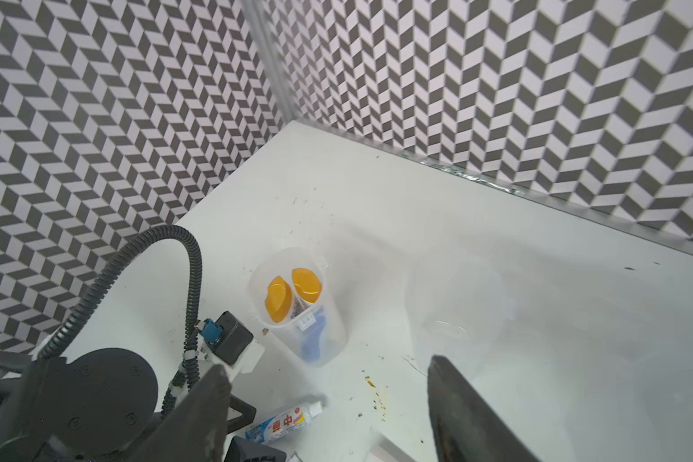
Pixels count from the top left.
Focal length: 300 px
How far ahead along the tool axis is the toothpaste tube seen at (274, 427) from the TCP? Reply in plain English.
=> 13.5 cm ahead.
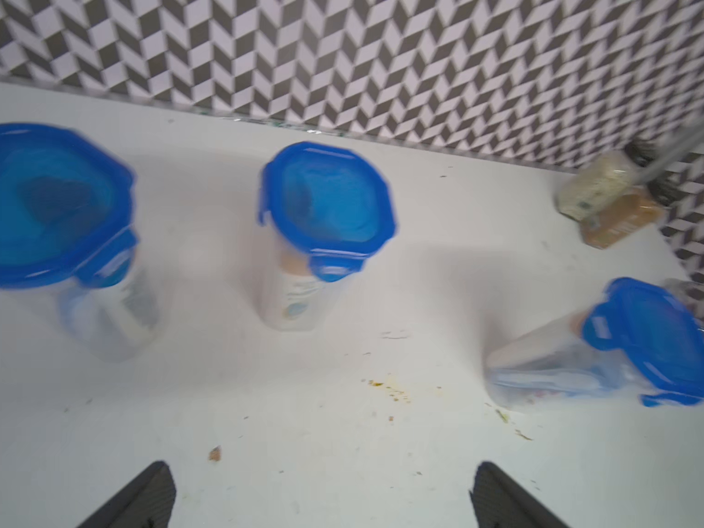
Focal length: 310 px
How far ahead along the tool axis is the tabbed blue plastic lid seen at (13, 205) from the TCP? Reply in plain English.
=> 8.6 cm ahead.
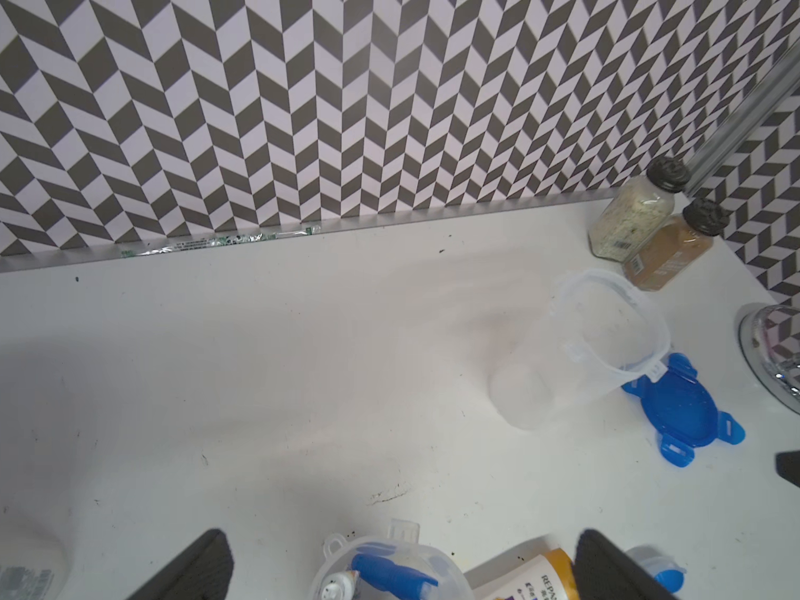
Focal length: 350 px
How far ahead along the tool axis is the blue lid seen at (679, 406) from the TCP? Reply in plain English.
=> 24.4 cm ahead.
